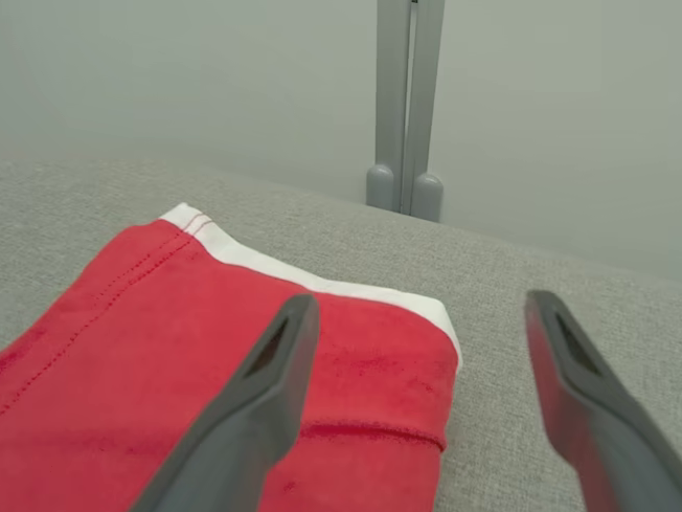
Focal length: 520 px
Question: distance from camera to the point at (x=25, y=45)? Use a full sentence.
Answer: In this image, the depth of the point at (x=25, y=45) is roughly 82.5 cm.

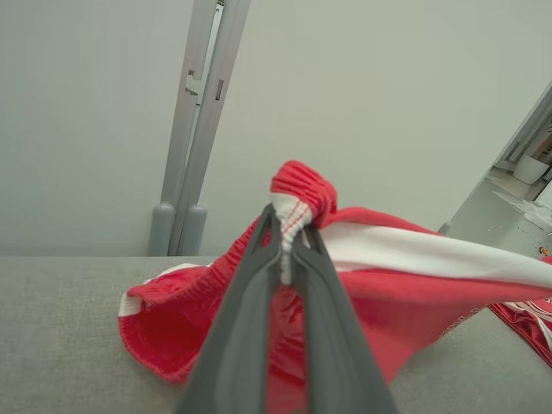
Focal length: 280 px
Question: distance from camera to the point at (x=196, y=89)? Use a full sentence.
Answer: In this image, the depth of the point at (x=196, y=89) is roughly 46.2 cm.

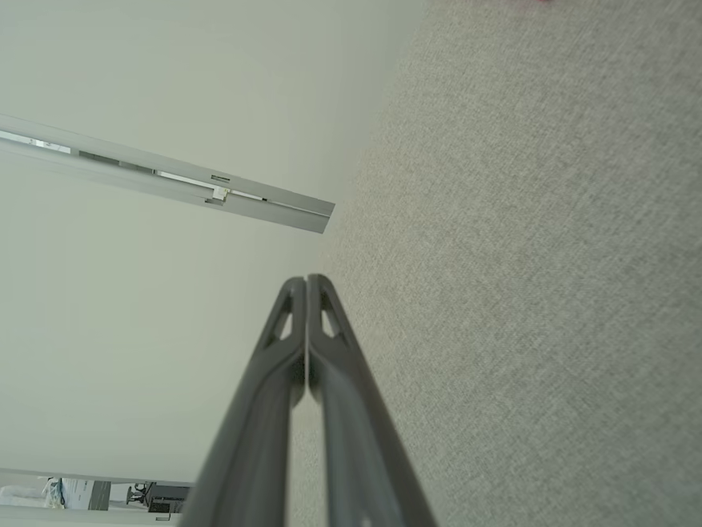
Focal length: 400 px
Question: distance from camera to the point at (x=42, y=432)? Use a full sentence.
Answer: In this image, the depth of the point at (x=42, y=432) is roughly 97.4 cm.

